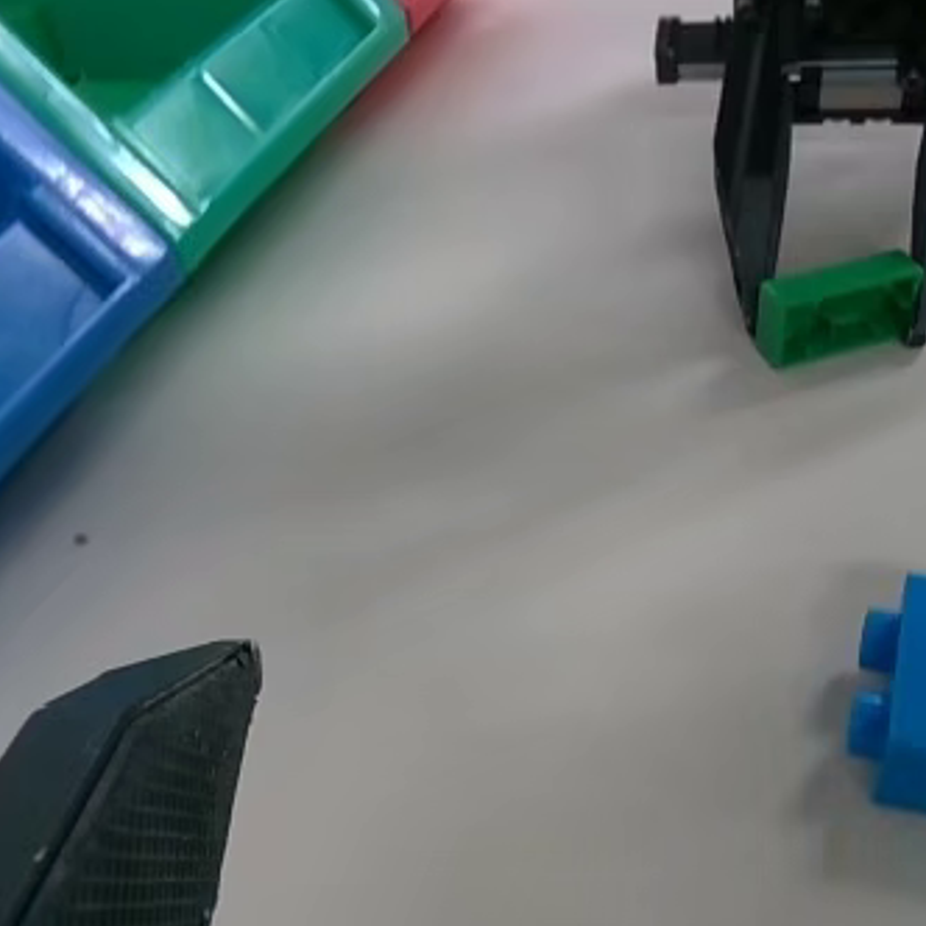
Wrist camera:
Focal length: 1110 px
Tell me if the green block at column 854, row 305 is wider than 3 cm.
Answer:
No
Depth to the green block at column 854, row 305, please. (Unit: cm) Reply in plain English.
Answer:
Approximately 22.0 cm.
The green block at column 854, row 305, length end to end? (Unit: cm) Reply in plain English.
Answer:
I'd say 3.3 cm.
